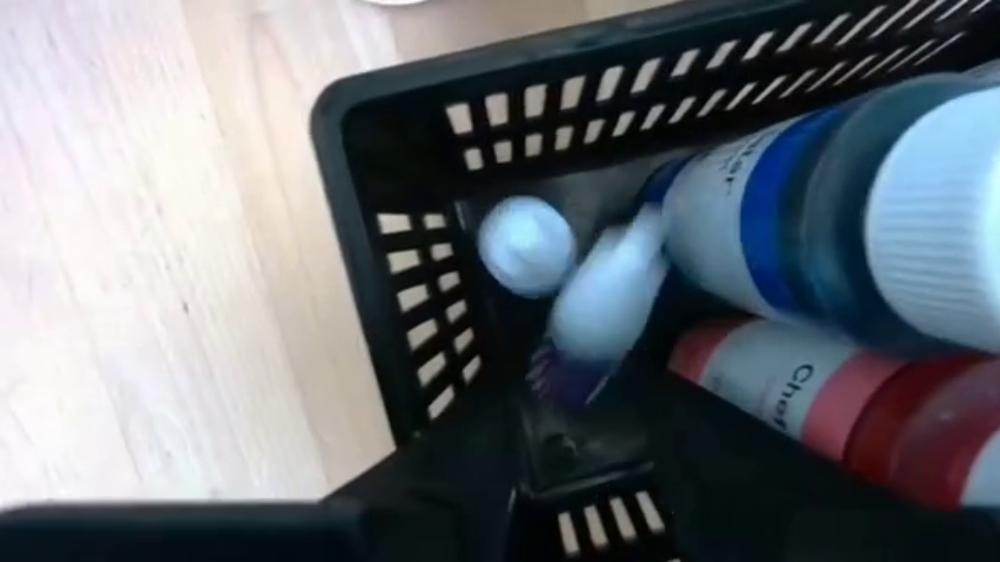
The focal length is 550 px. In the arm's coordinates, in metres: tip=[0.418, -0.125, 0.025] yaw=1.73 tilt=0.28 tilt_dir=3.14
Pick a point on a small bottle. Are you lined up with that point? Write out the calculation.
Small bottle: pixel (970, 224)
Where the gripper would land: (569, 358)
Gap right in the picture: about 0.026 m
Gap up in the picture: about 0.030 m
Picture right, in the arm's axes = (cos(yaw), sin(yaw)) = (cos(1.73), sin(1.73)) = (-0.159, 0.987)
Picture up, in the arm's axes = (-sin(yaw), cos(yaw)) = (-0.987, -0.159)
Move = gap right * picture right + gap up * picture up = 0.026 * (-0.159, 0.987) + 0.030 * (-0.987, -0.159) = (-0.034, 0.021) m
Goal = tip + move = (0.418, -0.125) + (-0.034, 0.021) = (0.384, -0.104) m
Distance to move = sqrt((-0.034)^2 + 0.021^2) = 0.040 m
Lined up (within 0.02 m)? 0.040 >= 0.02, so no
